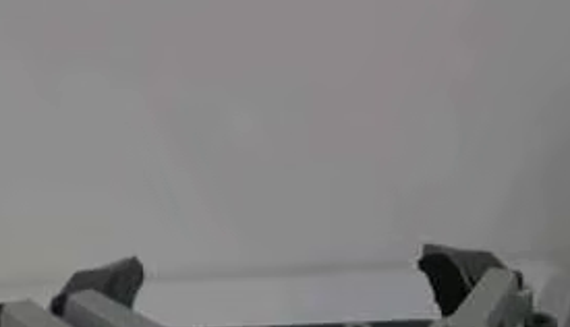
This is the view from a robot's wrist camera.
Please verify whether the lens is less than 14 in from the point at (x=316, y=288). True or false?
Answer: False
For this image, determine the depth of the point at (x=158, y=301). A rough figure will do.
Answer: 23 in
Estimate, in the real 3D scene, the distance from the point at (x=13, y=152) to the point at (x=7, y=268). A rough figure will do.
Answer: 4 in
